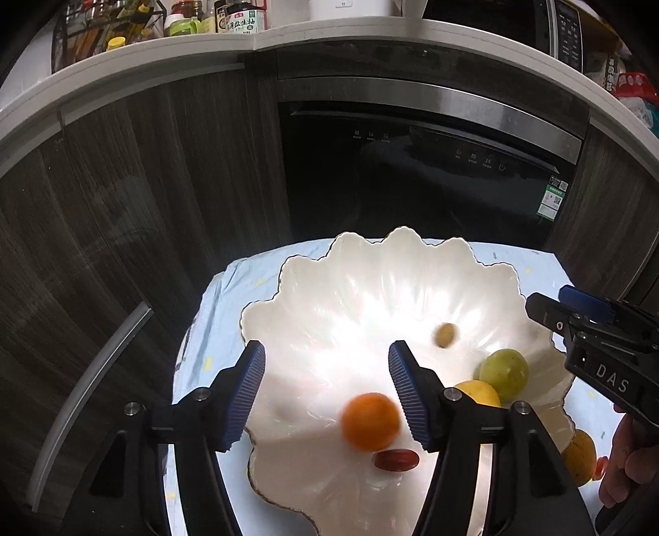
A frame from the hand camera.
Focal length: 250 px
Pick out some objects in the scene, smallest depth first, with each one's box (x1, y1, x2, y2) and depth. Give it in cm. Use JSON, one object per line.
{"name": "yellow fruit", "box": [455, 380, 501, 407], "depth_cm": 14.1}
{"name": "red date", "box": [373, 449, 420, 472], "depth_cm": 14.4}
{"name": "orange fruit", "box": [341, 393, 401, 452], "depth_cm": 14.8}
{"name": "green round fruit", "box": [479, 348, 529, 402], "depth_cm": 15.8}
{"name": "white scalloped bowl", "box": [241, 227, 574, 536], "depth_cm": 22.7}
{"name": "yellow fruit", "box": [435, 323, 458, 348], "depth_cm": 22.8}
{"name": "black built-in oven", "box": [278, 77, 581, 249], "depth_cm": 43.5}

